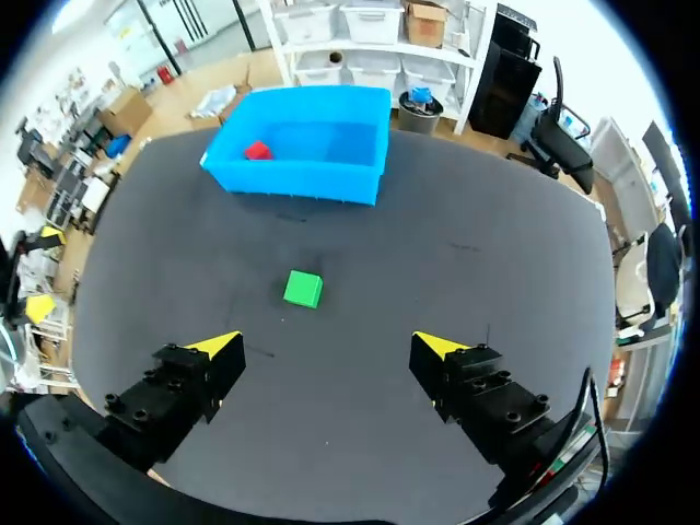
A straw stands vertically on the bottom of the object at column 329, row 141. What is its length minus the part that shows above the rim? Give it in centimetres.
7
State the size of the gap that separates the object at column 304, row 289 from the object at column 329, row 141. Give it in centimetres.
9
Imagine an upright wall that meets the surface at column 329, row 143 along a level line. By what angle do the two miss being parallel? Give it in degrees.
88
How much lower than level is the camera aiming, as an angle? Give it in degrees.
72
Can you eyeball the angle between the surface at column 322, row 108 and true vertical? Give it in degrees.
3
